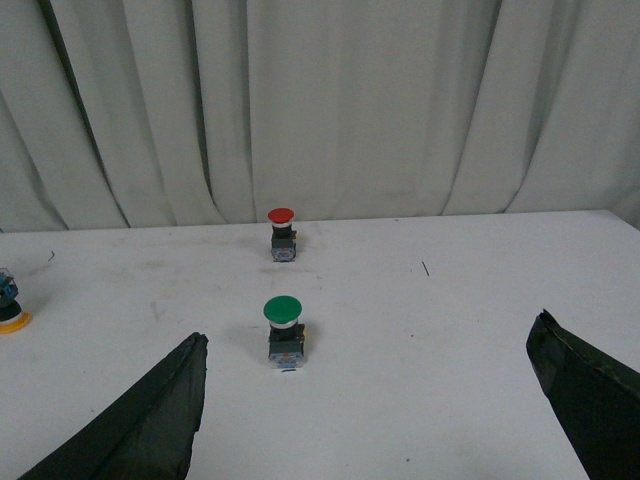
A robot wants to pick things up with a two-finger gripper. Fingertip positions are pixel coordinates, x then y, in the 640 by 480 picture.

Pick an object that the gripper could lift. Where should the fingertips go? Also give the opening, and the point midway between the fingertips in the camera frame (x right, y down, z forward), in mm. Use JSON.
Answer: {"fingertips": [[263, 233], [302, 230]], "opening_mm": 57, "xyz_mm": [-57, -19, 592]}

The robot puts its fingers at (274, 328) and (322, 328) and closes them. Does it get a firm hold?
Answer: No

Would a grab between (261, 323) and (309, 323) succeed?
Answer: Yes

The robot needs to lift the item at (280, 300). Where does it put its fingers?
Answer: [[257, 330], [312, 328]]

